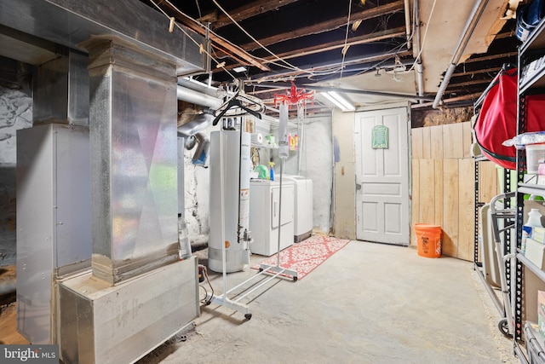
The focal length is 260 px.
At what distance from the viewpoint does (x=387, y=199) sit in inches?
180

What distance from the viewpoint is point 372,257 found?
12.6ft

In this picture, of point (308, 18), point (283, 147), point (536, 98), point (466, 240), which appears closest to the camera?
point (536, 98)

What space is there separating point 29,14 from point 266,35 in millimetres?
1639

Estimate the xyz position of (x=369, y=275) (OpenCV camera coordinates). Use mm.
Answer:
(1171, 1135, 3191)

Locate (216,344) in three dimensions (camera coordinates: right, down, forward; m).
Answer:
(-0.41, 1.19, 1.93)

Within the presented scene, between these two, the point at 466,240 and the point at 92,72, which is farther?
the point at 466,240

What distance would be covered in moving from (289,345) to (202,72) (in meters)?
2.17

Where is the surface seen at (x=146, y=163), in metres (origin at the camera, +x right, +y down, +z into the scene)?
(-0.83, -0.12, 1.74)

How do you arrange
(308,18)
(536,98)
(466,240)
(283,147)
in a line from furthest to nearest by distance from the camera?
(466,240)
(283,147)
(308,18)
(536,98)

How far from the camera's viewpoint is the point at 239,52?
2.57 m

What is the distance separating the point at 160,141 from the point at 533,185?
7.41 feet

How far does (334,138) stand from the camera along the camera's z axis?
4.98 meters

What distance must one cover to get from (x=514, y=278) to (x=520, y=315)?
0.24m

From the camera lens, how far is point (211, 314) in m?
2.37

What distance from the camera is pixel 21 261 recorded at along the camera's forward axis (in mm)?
1894

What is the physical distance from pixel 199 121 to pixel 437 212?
147 inches

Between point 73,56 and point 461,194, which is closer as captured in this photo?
point 73,56

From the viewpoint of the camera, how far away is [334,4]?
6.86ft

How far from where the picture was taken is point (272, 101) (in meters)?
4.27

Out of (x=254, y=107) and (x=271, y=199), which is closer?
(x=254, y=107)

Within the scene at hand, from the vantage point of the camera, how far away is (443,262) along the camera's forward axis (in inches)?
144

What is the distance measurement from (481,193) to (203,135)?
3763 millimetres
